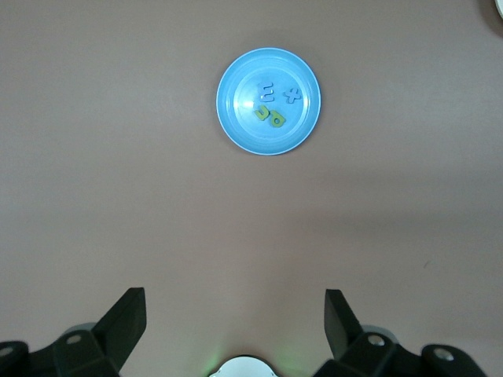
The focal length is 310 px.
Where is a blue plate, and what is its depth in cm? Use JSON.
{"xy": [268, 93], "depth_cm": 59.5}
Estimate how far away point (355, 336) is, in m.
0.11
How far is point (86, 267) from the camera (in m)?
0.70
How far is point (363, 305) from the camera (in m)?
0.67
